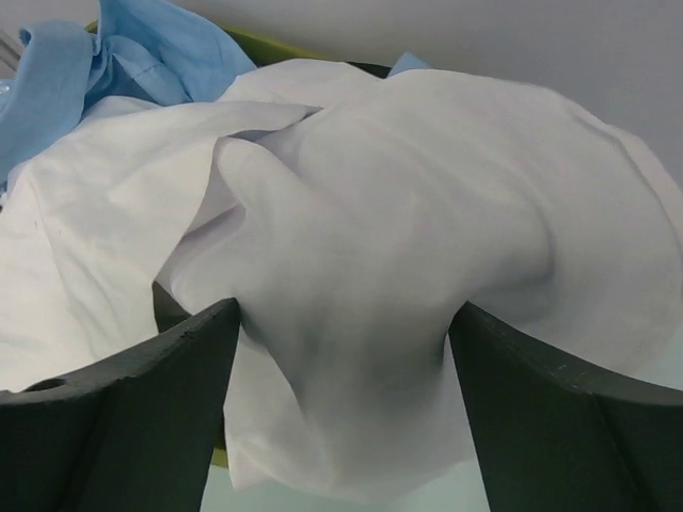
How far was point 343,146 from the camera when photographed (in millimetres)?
142

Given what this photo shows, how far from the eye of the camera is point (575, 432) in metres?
0.07

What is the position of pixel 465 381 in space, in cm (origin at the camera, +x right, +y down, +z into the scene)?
(3.8, 3.8, 13.0)

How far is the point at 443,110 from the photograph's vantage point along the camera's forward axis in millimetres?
143

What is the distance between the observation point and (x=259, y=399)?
5.96 inches

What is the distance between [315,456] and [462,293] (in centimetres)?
8.0

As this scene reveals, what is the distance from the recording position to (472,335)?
0.12m

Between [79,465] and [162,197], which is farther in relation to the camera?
[162,197]

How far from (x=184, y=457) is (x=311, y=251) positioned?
6.5cm

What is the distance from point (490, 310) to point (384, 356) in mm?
37

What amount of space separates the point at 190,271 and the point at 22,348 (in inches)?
7.16

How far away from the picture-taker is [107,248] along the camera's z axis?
172mm

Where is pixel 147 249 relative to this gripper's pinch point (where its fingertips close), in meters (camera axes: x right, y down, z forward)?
(-0.072, -0.020, 0.011)

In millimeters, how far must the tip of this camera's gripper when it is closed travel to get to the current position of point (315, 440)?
49

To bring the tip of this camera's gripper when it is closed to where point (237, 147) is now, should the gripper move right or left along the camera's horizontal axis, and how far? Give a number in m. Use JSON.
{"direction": "left", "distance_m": 0.034}

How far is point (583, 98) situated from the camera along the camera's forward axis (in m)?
0.27

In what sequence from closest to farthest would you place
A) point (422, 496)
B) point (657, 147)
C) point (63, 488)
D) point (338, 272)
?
point (63, 488), point (338, 272), point (657, 147), point (422, 496)

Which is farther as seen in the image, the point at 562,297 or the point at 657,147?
the point at 657,147

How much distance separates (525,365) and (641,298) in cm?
9.1

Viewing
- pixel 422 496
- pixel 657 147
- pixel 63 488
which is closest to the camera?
pixel 63 488

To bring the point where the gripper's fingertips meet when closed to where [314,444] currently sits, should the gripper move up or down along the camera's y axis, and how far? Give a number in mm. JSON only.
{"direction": "down", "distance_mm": 50}

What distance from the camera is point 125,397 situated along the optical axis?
0.246ft

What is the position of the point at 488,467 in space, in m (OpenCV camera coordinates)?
(0.038, 0.055, 0.110)

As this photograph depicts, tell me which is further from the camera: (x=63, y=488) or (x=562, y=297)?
(x=562, y=297)

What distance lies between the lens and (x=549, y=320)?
0.15 meters

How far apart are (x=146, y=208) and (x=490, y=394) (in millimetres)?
136

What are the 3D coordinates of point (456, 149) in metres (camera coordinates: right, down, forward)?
(0.037, -0.035, 0.138)
